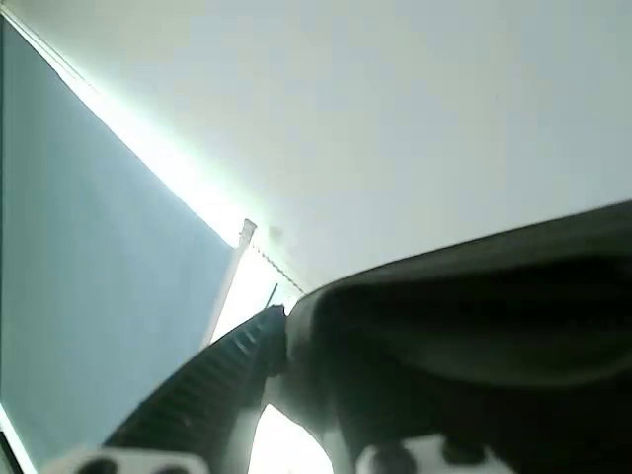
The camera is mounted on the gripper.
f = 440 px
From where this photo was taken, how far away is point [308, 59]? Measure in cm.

It's 59.6 cm away.

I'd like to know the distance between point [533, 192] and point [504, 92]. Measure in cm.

I'd say 11.3 cm.

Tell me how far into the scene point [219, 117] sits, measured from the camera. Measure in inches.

I'd say 27.1 in.

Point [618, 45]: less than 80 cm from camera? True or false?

True

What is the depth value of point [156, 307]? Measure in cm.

It's about 88.7 cm away.

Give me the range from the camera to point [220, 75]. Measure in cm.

It's 67.0 cm away.

